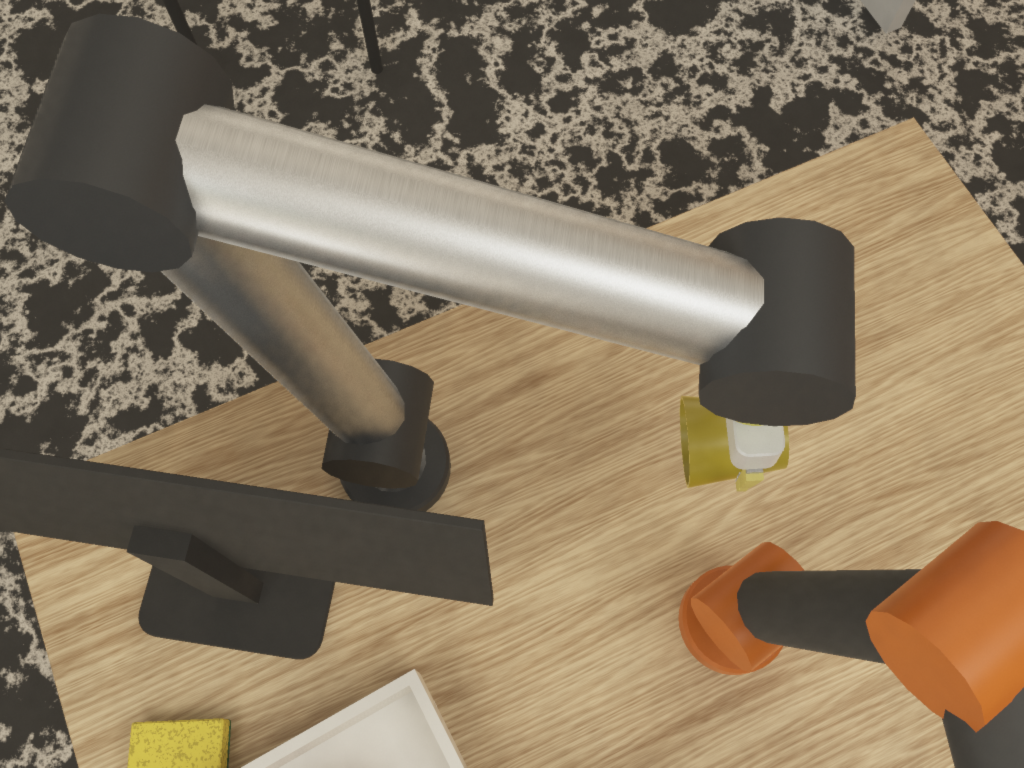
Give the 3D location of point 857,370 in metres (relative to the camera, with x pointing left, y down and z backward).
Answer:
(-0.450, -0.018, -1.233)

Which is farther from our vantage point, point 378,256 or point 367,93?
point 367,93

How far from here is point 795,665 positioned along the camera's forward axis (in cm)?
110.0

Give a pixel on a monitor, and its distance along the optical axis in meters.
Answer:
[243,534], 0.840 meters

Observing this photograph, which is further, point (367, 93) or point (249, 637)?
point (367, 93)

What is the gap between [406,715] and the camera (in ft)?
3.53

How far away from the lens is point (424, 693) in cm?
101.7

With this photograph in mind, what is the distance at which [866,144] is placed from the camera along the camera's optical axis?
136.0cm

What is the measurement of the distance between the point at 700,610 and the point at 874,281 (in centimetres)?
55.6

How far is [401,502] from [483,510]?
10.3cm

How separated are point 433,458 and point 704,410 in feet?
1.25

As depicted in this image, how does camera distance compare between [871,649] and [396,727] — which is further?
[396,727]

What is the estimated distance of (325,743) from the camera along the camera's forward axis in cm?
106.6

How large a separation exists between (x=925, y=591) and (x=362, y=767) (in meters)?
0.69

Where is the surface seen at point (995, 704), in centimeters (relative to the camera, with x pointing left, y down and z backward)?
(-29.3, 19.4, -57.3)

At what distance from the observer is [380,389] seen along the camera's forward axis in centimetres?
91.3

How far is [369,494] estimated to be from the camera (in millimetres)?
1137

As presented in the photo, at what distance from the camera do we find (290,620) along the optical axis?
3.637 feet
